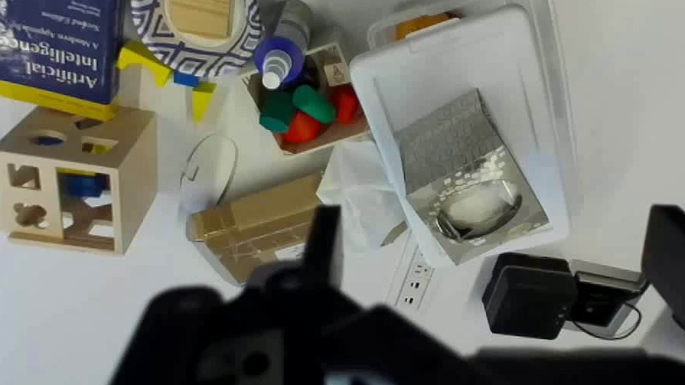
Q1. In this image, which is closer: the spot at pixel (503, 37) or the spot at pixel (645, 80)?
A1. spot at pixel (503, 37)

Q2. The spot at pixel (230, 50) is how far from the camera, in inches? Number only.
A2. 27.8

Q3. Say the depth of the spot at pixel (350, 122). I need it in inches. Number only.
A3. 29.1

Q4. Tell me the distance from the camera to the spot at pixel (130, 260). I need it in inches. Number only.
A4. 37.1

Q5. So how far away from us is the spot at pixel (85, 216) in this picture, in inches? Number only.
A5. 30.4

